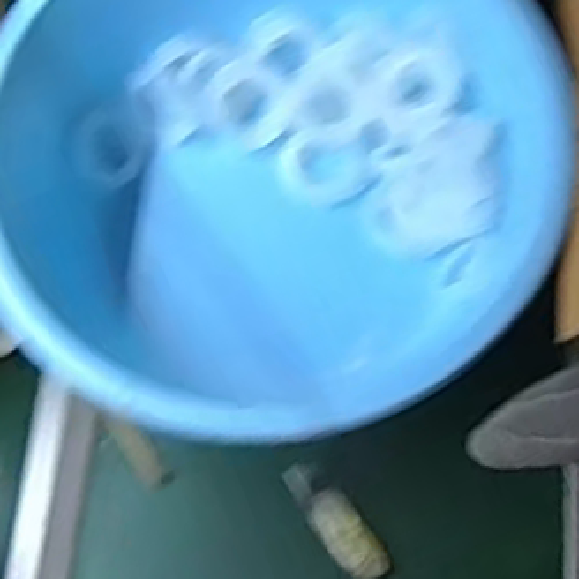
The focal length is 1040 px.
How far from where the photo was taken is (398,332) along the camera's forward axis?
29.10 inches

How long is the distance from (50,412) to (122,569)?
117 millimetres

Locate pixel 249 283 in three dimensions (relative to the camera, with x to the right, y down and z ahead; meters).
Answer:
(-0.029, -0.005, 0.778)

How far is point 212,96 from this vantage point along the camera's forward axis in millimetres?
780

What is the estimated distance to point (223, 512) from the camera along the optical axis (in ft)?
2.330

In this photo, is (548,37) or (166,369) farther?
(166,369)

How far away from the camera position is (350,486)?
695 millimetres

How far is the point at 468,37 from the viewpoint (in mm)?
714

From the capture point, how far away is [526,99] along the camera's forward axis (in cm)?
68.0

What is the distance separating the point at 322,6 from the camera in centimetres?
76.5

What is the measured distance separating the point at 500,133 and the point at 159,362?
295 mm

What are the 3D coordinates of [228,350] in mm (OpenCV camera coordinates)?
(-44, 45, 770)

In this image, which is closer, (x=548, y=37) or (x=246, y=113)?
(x=548, y=37)

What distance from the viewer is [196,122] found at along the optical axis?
0.780 meters

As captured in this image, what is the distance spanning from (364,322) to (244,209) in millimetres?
124

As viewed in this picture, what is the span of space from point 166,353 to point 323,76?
23.4 cm

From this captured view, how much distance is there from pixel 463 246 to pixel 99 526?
311 millimetres

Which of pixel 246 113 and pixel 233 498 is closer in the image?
pixel 233 498

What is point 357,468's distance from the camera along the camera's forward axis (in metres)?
0.692

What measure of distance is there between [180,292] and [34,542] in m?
0.202

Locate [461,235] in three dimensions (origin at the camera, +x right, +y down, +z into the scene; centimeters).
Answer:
(11.9, -3.7, 70.9)
